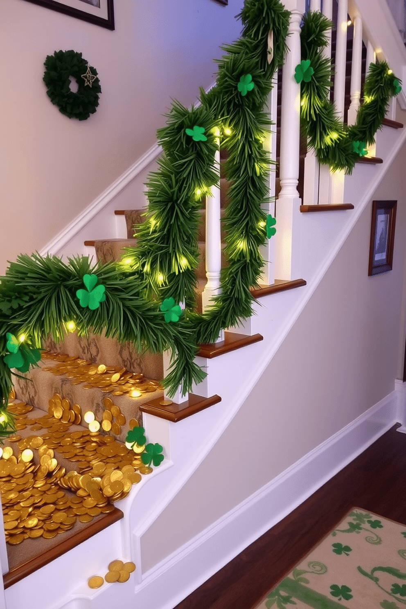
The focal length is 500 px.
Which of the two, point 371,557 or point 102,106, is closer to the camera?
point 371,557

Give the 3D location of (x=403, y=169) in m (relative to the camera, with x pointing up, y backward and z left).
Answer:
(0.72, -2.65, -1.07)

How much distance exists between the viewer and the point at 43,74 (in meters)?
2.18

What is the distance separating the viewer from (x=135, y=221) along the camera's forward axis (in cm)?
241

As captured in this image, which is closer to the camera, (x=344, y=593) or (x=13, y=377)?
(x=344, y=593)

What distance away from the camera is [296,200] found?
1.89 metres

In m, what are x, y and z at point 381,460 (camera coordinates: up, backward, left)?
(-0.79, -2.53, -0.90)

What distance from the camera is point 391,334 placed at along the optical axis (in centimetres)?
285

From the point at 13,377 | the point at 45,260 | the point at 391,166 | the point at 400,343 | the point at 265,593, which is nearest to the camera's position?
the point at 45,260

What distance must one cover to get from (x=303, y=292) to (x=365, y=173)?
2.29ft

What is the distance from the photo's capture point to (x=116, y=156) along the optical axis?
8.39 ft

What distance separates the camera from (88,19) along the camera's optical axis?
2322 millimetres

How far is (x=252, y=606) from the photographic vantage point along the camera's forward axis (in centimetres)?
160

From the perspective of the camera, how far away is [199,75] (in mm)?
3006

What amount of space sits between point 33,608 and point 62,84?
6.52 feet

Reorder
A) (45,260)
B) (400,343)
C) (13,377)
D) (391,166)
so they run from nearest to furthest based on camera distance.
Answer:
(45,260), (13,377), (391,166), (400,343)

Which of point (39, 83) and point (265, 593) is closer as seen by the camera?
point (265, 593)

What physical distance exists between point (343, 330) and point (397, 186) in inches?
34.2

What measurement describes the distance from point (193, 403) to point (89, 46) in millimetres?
1784

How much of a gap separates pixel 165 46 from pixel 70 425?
2.09m

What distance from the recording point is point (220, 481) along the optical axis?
176 cm

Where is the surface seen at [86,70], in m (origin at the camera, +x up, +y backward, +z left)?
(1.07, -2.28, 0.53)

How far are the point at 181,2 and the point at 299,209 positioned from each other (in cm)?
167
